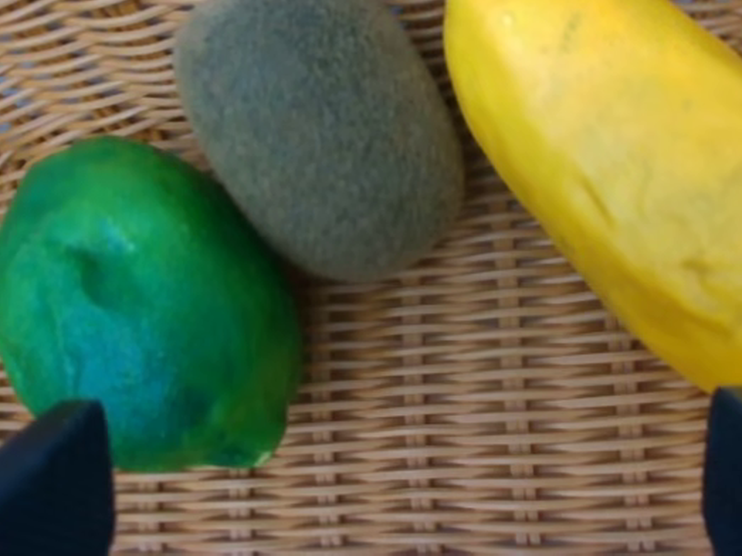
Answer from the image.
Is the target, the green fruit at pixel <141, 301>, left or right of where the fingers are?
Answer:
left
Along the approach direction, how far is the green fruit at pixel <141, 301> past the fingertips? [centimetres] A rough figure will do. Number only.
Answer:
6
